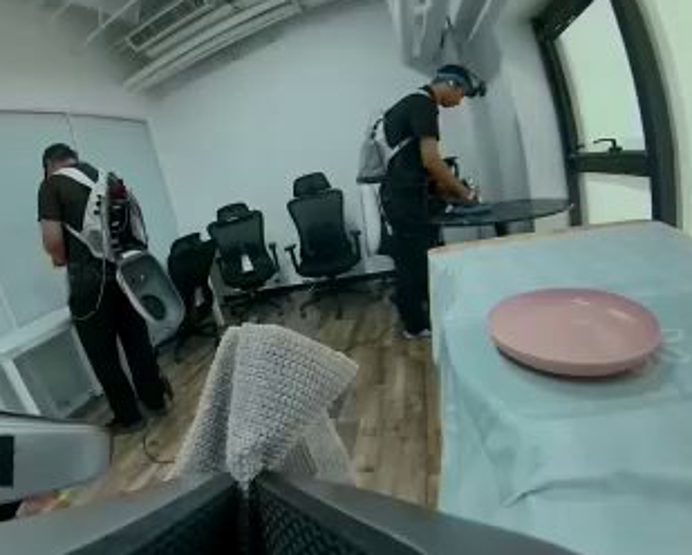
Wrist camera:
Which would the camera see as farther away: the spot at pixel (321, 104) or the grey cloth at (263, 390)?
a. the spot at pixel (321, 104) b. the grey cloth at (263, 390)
a
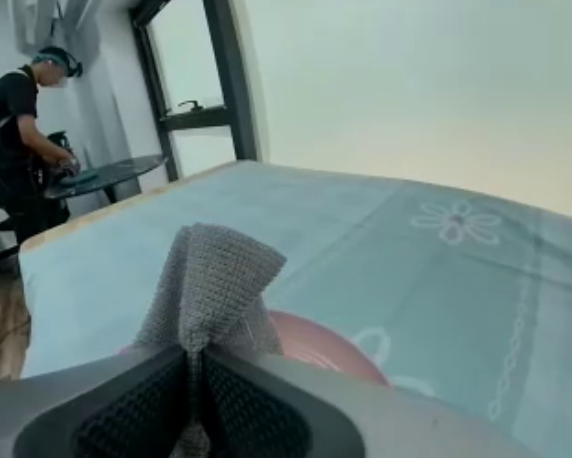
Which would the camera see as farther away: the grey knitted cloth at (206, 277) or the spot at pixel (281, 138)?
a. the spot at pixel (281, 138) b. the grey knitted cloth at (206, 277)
a
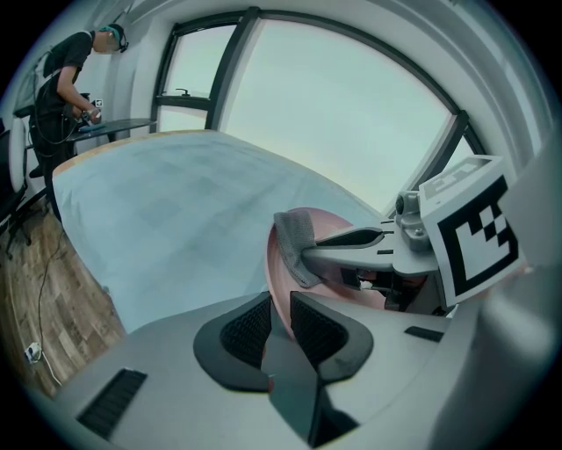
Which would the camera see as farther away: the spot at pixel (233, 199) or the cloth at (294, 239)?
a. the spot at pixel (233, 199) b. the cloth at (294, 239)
a
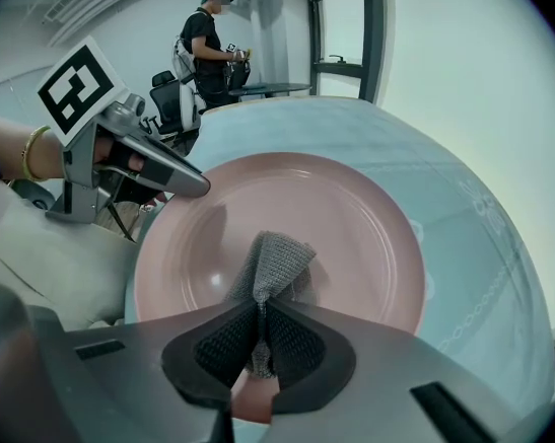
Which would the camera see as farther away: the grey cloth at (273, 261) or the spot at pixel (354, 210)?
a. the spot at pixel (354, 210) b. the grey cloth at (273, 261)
a
